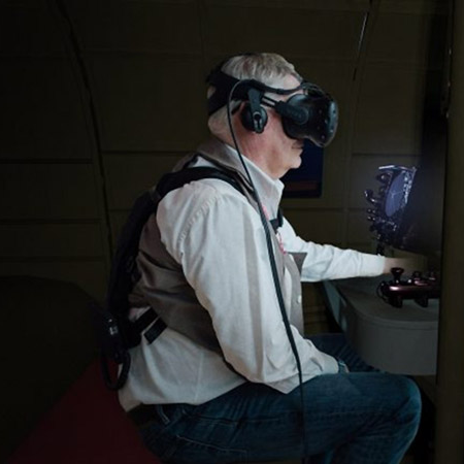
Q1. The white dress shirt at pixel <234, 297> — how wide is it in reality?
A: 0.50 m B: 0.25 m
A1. A

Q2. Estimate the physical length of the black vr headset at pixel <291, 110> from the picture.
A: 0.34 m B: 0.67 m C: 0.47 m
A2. A

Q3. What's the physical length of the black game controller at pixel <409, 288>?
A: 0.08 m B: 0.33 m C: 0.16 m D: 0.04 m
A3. C

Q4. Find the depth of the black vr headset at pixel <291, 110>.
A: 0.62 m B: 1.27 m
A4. B

